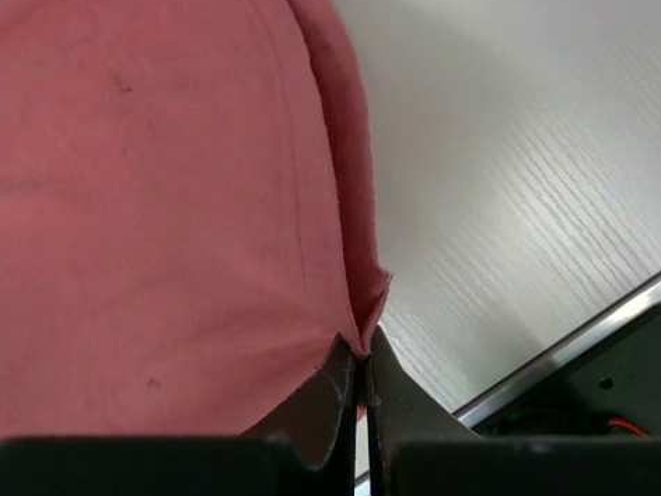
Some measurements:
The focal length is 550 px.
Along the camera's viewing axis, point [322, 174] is 260 mm out.
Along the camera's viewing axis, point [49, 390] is 334 mm out.
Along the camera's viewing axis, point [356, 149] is 259 mm out.
